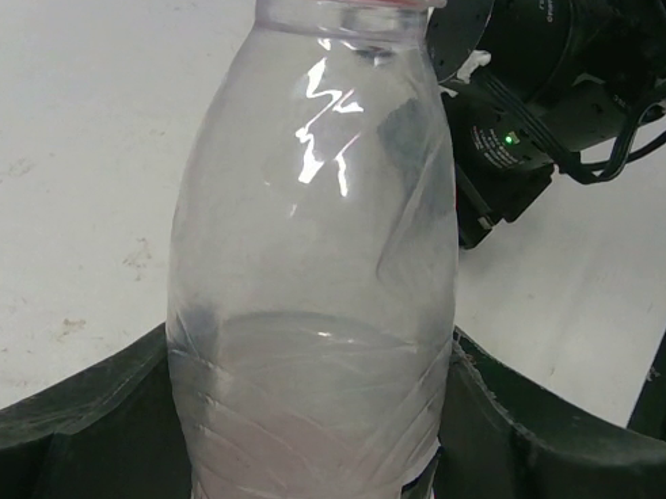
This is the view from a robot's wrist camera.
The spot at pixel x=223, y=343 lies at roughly 9.9 cm from the camera.
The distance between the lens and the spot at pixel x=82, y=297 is 42.3 cm.
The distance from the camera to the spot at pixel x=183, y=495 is 11.7 cm.
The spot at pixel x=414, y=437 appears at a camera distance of 10.9 cm.
